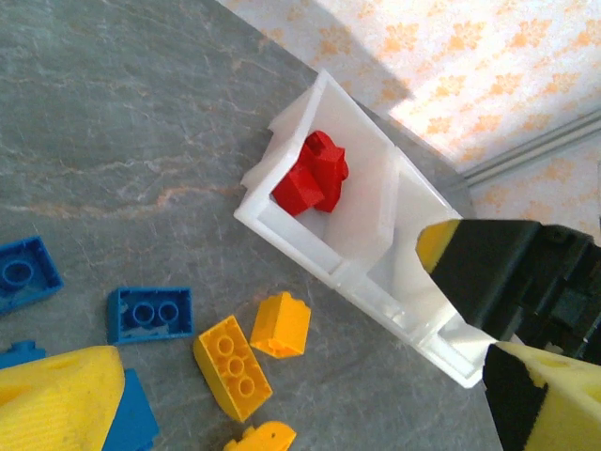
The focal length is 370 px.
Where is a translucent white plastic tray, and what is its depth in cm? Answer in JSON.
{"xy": [358, 248], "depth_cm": 33.9}
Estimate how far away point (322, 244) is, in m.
0.328
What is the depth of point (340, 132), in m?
0.413
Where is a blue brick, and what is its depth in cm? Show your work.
Location: (143, 314)
Opposite edges: (108, 315), (192, 315)
Span in pixels = 192 − 108 = 84 px
Actual span ≈ 5.0 cm
Depth = focal length × actual span / span in pixels = 370 × 5.0 / 84 = 22.0 cm
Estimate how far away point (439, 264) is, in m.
0.202
